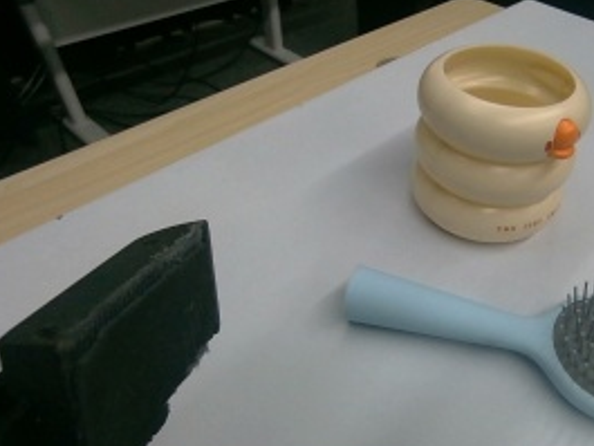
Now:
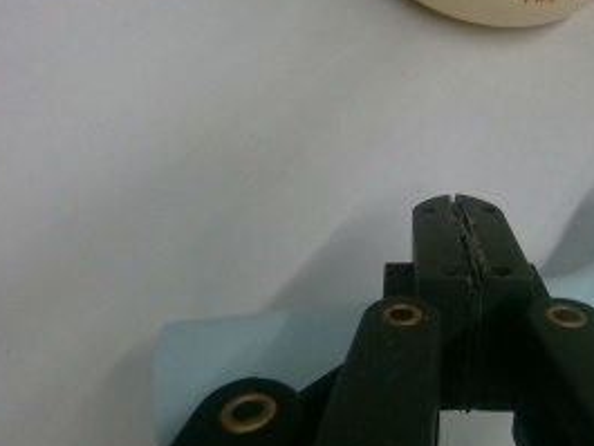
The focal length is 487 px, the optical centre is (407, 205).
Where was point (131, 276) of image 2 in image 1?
[301, 360]
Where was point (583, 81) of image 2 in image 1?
[539, 271]
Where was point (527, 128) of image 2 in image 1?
[505, 296]
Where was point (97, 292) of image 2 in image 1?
[286, 367]
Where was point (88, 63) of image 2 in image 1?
[281, 260]
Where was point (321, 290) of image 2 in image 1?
[392, 373]
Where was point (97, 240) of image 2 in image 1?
[286, 343]
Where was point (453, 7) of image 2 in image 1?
[464, 233]
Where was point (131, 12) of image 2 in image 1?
[300, 235]
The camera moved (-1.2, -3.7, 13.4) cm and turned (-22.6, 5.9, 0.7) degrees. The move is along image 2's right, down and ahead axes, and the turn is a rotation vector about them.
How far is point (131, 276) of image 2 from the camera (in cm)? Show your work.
Match in image 1: (301, 360)
Lens distortion: small
With the camera's turn undone = (301, 360) rotated by (22.6, -5.9, -0.7) degrees = (253, 166)
Disparity in x = 253 - 131 = 122 px
Pixels from centre = 253 - 407 = -154 px
Depth = (focal length · move right - pixels from centre · move ahead) / disparity = (487 · (-1.2) - (-154) · 13.4) / 122 = (-584.4 - (-2063.6)) / 122 = 1479.2 / 122 = 12.1 cm
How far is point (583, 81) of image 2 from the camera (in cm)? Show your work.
Match in image 1: (539, 271)
Lens distortion: small
With the camera's turn undone = (539, 271) rotated by (22.6, -5.9, -0.7) degrees = (488, 75)
Disparity in x = 488 - 583 = -95 px
Pixels from centre = 488 - 407 = 81 px
Depth = (focal length · move right - pixels from centre · move ahead) / disparity = (487 · (-1.2) - 81 · 13.4) / (-95) = (-584.4 - 1085.4) / (-95) = -1669.8 / (-95) = 17.6 cm
